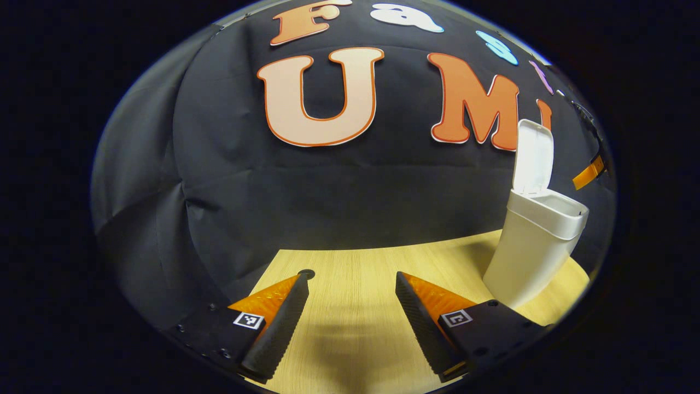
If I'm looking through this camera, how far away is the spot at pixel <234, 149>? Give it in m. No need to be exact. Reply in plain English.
That's 0.39 metres.

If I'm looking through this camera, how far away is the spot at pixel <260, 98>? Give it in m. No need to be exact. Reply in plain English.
That's 0.34 metres.

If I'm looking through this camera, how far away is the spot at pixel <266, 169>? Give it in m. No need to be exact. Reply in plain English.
That's 0.41 metres.

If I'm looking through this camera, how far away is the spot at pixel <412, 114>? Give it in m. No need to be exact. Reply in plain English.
That's 0.37 metres.

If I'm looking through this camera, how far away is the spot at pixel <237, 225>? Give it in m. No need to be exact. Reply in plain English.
That's 0.44 metres.

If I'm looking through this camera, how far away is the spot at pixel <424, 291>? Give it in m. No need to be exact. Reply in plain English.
That's 0.10 metres.

